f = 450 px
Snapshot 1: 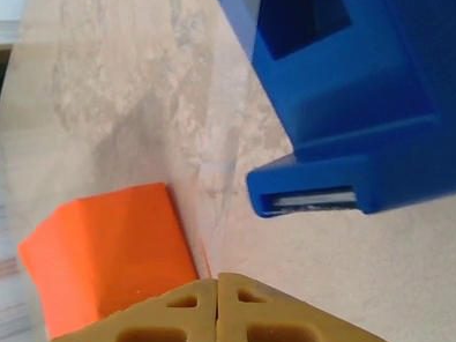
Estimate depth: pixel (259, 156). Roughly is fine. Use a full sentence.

The camera's distance to pixel (259, 156) comes out to 0.23 meters.

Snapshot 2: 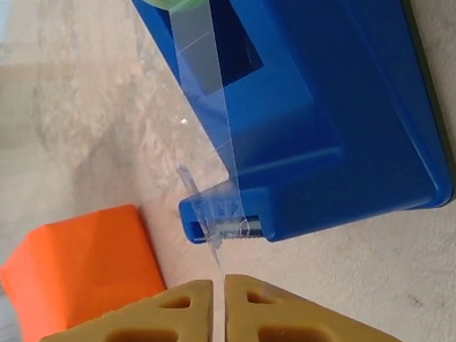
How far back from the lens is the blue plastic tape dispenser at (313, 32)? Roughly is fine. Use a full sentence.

The photo places the blue plastic tape dispenser at (313, 32) at a depth of 0.11 meters.

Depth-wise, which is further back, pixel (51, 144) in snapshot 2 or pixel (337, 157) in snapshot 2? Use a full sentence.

Checking pixel (51, 144) in snapshot 2 against pixel (337, 157) in snapshot 2, the farther from the camera turns out to be pixel (51, 144) in snapshot 2.

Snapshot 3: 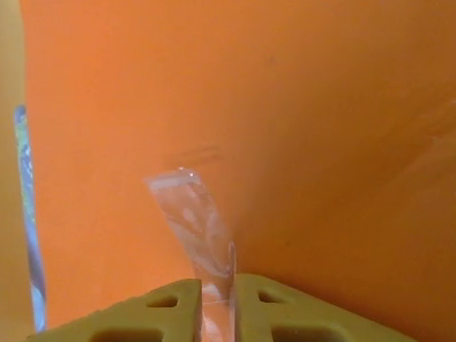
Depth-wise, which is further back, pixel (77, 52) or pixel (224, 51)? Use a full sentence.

As for pixel (77, 52) and pixel (224, 51), the farther away is pixel (77, 52).

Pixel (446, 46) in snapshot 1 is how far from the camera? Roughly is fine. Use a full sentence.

Relative to the camera, pixel (446, 46) in snapshot 1 sits at a depth of 0.10 meters.

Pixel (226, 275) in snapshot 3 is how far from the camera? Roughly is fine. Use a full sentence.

The camera depth at pixel (226, 275) in snapshot 3 is 0.10 meters.

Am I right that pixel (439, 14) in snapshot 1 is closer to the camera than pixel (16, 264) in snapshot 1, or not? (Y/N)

Y

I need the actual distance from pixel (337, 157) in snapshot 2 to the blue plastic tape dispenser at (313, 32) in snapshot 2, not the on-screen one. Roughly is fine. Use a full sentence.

Measured point to point, pixel (337, 157) in snapshot 2 and the blue plastic tape dispenser at (313, 32) in snapshot 2 are 0.03 meters apart.

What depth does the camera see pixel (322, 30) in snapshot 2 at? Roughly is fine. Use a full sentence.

The photo places pixel (322, 30) in snapshot 2 at a depth of 0.11 meters.

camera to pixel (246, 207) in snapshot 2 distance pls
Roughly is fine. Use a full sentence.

Pixel (246, 207) in snapshot 2 sits 0.11 meters from the camera.

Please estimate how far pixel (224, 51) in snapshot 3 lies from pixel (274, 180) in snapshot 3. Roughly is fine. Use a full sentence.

Pixel (224, 51) in snapshot 3 and pixel (274, 180) in snapshot 3 sit about 0.03 meters from each other.

